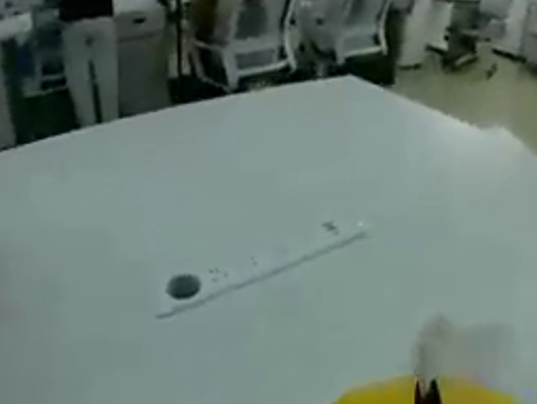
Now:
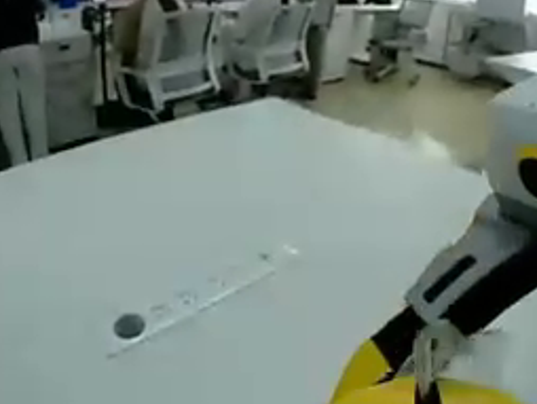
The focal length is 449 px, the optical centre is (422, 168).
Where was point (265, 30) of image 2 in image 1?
[343, 12]
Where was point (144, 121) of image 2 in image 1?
[216, 94]
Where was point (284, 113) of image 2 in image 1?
[357, 90]
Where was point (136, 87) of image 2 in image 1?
[210, 62]
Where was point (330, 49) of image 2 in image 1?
[409, 35]
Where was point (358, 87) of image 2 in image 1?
[435, 75]
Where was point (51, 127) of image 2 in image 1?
[123, 97]
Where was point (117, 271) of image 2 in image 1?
[178, 234]
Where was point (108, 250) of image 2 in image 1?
[171, 213]
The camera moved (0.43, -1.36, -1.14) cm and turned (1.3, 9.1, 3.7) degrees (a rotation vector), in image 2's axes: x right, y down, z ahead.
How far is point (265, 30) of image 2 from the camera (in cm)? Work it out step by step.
In image 1: (343, 12)
Lens distortion: too large to triangulate
Depth: about 282.8 cm
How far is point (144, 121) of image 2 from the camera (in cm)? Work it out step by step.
In image 1: (216, 94)
Lens distortion: too large to triangulate
Depth: about 250.4 cm
